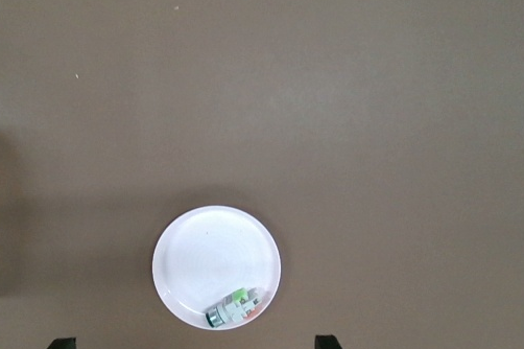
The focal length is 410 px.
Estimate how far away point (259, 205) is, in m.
0.585
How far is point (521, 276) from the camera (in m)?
0.592
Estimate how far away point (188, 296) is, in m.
0.602
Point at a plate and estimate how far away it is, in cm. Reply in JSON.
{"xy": [214, 252], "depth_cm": 59.3}
